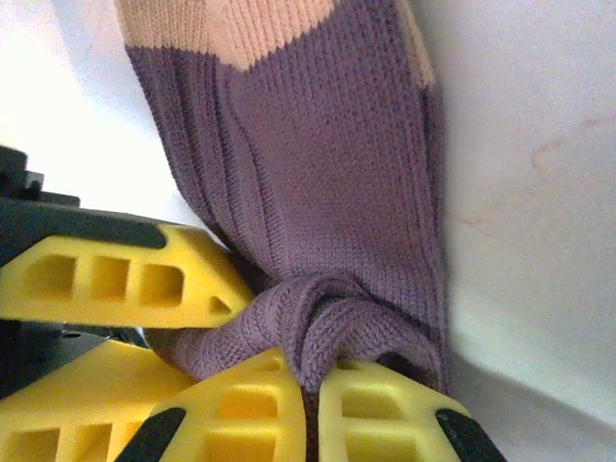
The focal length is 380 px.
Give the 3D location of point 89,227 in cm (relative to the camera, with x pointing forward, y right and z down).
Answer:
(8.9, -5.1, -0.1)

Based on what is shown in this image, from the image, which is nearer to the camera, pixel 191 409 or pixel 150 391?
pixel 191 409

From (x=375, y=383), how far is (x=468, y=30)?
64 mm

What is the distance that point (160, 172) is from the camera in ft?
0.59

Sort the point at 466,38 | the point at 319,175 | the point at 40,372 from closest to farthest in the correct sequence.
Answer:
the point at 466,38
the point at 319,175
the point at 40,372

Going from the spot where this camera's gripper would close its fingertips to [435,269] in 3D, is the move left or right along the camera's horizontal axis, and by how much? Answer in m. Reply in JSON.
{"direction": "right", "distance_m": 0.026}

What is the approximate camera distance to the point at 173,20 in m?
0.09

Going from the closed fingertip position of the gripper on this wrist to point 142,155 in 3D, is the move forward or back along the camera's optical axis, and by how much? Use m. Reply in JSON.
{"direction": "forward", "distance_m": 0.092}

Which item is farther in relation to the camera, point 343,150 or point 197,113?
point 197,113

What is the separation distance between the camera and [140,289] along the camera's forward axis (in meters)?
0.09

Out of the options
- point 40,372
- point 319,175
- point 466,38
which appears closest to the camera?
point 466,38

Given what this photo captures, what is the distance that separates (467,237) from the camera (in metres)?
0.07

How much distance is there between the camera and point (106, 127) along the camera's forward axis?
21.2 centimetres

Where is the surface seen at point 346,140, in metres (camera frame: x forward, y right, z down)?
(0.075, 0.008, -0.018)

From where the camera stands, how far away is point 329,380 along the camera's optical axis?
7.2cm

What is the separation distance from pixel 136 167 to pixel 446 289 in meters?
0.18

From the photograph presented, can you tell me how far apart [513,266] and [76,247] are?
0.308ft

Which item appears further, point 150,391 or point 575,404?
point 150,391

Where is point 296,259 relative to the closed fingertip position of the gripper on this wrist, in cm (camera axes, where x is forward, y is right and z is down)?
(0.2, -0.4, -2.6)

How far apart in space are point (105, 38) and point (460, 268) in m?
0.17

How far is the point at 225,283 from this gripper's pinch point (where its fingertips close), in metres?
0.03

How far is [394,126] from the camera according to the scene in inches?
2.75

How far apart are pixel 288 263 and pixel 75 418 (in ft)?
0.20

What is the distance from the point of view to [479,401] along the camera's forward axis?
9.0 centimetres

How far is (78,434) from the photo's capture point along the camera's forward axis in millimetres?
90

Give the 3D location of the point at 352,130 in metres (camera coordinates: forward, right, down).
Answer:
(0.074, 0.009, -0.020)
